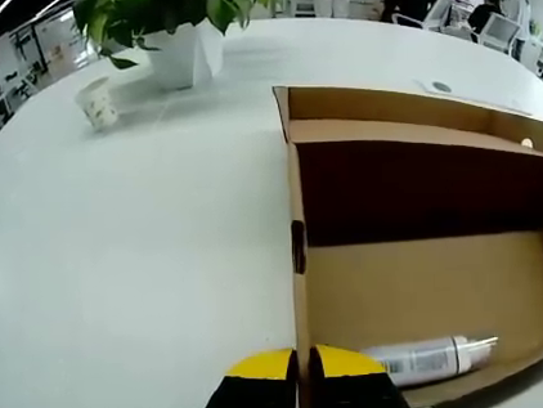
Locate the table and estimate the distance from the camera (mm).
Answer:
(119, 256), 239 mm

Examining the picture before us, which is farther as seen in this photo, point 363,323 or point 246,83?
point 246,83

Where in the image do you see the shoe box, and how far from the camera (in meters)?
(450, 269), 0.190 meters

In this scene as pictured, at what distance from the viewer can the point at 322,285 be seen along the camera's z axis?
0.198 m

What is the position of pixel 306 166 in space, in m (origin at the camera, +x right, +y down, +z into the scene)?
(0.023, -0.024, 0.175)

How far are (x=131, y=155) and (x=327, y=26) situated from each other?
70.5cm

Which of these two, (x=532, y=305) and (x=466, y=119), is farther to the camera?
(x=466, y=119)

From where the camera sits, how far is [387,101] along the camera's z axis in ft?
0.955

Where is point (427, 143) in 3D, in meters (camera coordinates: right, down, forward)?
(0.102, -0.043, 0.157)

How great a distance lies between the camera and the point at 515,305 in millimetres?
153

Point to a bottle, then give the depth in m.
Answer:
(426,358), 0.127 m

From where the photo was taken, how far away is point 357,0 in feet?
7.165

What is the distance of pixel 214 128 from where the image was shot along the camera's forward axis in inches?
14.02

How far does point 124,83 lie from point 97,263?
536 millimetres

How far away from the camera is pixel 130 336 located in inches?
7.33

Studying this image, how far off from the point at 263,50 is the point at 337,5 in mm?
2340

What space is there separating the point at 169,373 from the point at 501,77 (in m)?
0.918

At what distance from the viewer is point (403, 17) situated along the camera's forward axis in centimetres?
183.9

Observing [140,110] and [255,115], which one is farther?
[140,110]

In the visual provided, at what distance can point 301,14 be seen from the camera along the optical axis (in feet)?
8.042
